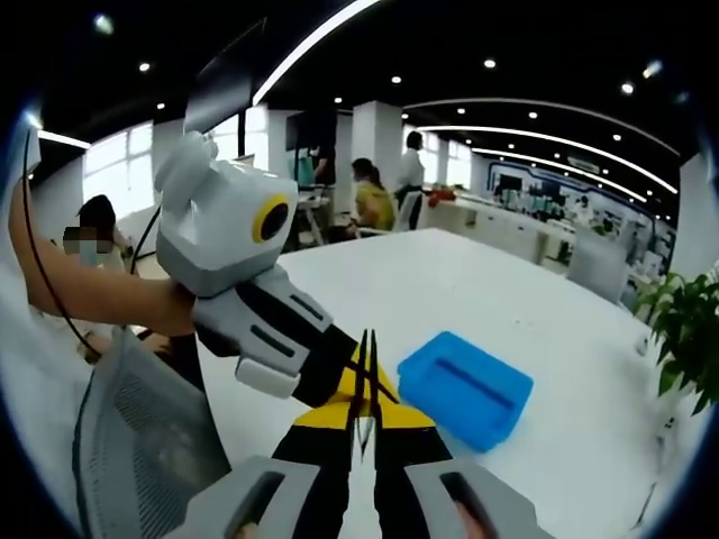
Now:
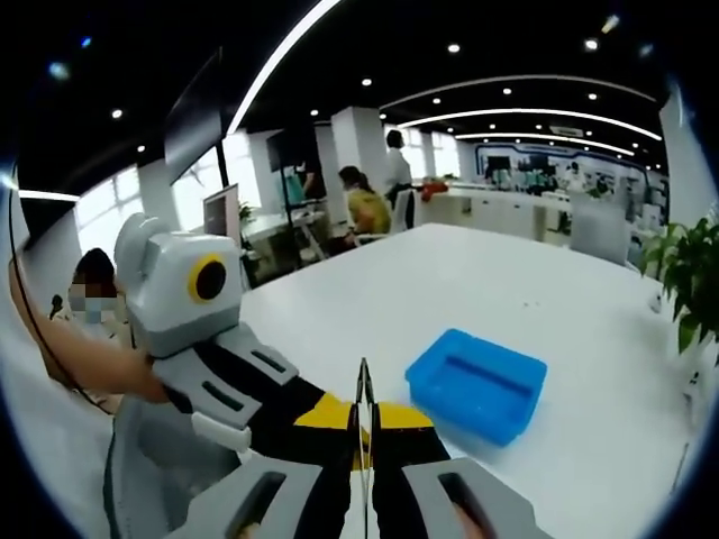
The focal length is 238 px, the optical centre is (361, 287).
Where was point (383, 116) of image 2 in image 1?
[405, 116]
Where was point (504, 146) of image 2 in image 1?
[519, 168]
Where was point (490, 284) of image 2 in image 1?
[486, 297]
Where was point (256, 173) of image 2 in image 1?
[270, 149]
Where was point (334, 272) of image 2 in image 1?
[334, 258]
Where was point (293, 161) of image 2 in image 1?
[308, 143]
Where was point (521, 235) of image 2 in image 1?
[522, 256]
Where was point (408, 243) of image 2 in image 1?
[412, 242]
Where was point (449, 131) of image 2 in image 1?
[467, 143]
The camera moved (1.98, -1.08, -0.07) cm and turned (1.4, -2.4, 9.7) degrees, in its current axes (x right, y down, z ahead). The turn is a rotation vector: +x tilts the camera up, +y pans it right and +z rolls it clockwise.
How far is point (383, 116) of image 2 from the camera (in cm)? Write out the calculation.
Same point in image 1: (405, 116)
Lens distortion: too large to triangulate
Depth: about 402.3 cm
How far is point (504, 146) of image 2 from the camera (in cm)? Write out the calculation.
Same point in image 1: (519, 168)
Lens distortion: too large to triangulate
Depth: about 423.7 cm
